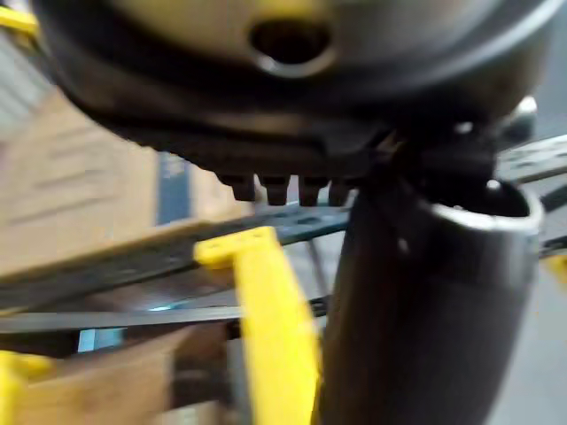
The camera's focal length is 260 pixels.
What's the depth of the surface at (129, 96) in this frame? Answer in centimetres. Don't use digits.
Four centimetres

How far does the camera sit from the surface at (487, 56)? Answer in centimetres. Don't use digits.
Four centimetres

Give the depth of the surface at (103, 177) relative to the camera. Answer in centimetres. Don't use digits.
Fifty-seven centimetres

